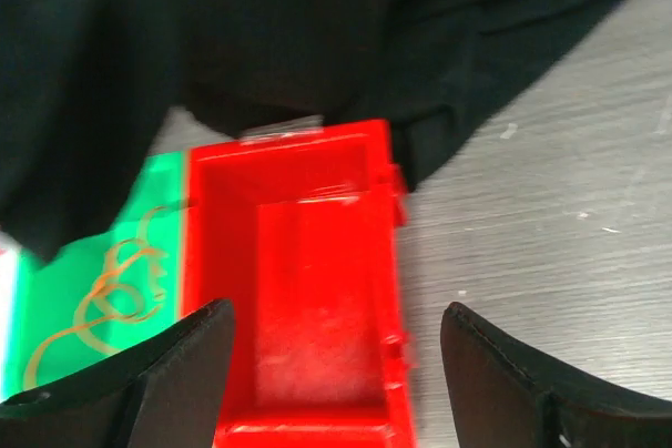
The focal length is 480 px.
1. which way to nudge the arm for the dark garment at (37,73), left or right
left
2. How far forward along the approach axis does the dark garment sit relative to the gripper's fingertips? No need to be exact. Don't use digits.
twenty millimetres
